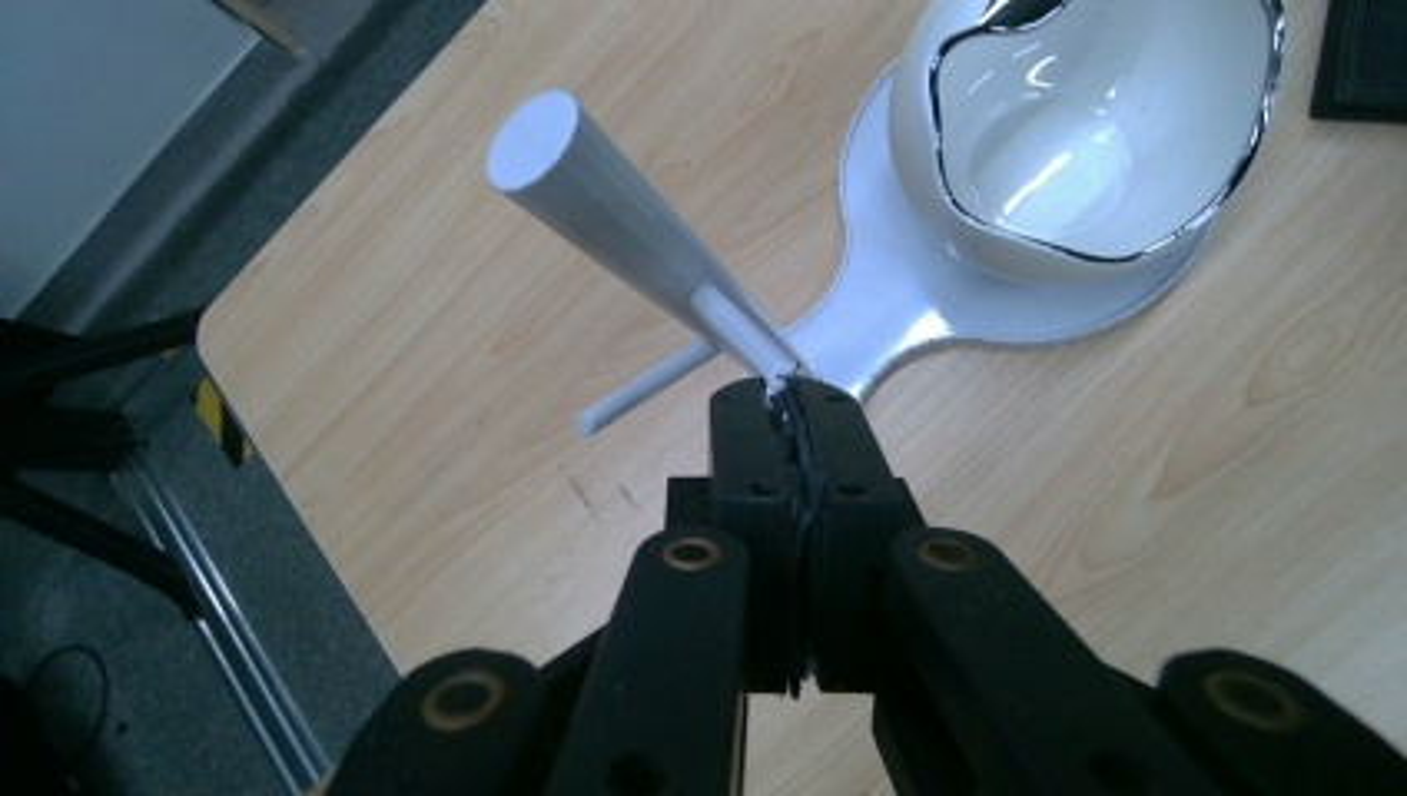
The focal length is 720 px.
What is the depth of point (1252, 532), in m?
0.300
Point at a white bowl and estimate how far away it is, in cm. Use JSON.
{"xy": [1083, 107], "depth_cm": 32.8}
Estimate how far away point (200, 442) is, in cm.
127.4
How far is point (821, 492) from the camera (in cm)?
8.3
